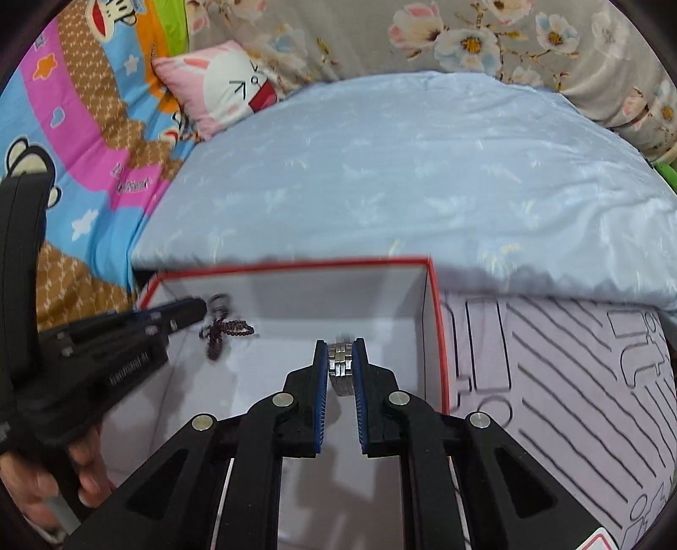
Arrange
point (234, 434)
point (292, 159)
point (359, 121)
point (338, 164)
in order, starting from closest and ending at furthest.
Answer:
point (234, 434)
point (338, 164)
point (292, 159)
point (359, 121)

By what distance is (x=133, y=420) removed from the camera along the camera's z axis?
14.7cm

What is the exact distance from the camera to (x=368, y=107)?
47.9 cm

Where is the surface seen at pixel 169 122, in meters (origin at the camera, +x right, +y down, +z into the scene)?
(-0.450, -0.430, 0.483)

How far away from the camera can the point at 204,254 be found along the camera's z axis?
24.7 centimetres

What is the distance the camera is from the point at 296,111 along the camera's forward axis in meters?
0.558

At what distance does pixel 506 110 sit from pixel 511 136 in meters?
0.200

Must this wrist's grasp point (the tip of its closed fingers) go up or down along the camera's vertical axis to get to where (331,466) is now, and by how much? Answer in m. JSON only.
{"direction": "down", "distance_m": 0.079}

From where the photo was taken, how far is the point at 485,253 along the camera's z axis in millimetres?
176

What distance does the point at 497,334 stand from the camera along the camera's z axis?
0.558 ft

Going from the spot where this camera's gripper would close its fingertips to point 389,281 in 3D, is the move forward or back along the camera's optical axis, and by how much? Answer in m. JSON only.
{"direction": "forward", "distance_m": 0.038}

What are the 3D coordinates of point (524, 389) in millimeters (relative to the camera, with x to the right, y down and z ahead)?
(129, 73, 139)

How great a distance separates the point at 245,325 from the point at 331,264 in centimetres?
10.1

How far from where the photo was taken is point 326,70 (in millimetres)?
673

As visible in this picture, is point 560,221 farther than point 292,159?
No

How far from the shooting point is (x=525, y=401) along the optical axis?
0.134m

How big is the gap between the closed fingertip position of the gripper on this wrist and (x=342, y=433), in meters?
0.064

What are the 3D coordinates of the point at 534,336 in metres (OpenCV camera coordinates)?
(0.150, 0.040, 0.160)

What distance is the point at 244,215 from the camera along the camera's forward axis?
27.1 cm

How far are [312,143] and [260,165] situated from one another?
0.090 metres

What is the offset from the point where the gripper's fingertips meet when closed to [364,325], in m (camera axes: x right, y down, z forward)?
(0.018, -0.005, 0.072)

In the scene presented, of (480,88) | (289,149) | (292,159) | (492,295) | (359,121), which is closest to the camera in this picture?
(492,295)

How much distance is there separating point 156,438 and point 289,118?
2.091ft

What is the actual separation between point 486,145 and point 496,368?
0.312 metres

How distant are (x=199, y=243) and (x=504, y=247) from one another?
29.6 cm

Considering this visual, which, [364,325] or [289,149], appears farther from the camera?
[289,149]

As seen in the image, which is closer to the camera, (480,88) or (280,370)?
(280,370)
